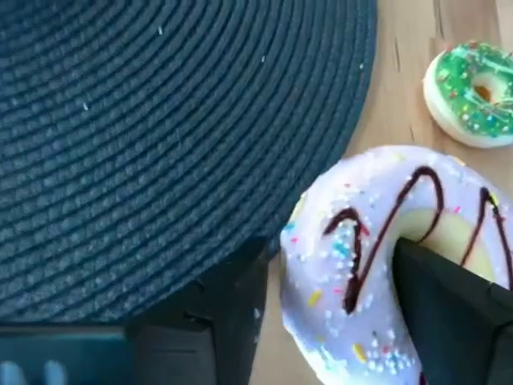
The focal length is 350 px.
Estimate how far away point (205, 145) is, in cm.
12.0
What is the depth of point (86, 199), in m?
0.10
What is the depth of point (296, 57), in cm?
14.2
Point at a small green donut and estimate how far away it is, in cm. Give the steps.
Pixel: (478, 85)
Edges: (453, 48), (507, 143)
Size in pixels = sqrt((507 - 453)^2 + (143 - 48)^2) = 109 px
True size ≈ 4.6 cm
Depth = focal length * true size / size in pixels = 350 * 4.6 / 109 = 14.8 cm
